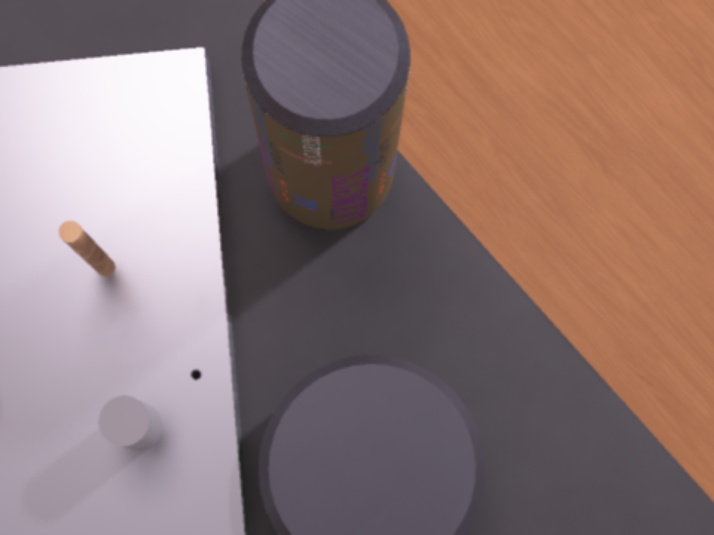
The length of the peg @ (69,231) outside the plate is 0.06 m.
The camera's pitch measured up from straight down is 11°.
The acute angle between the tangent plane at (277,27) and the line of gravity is 90°.
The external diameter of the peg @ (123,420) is 0.02 m.
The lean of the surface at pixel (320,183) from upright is 0°.
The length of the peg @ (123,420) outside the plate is 0.03 m.
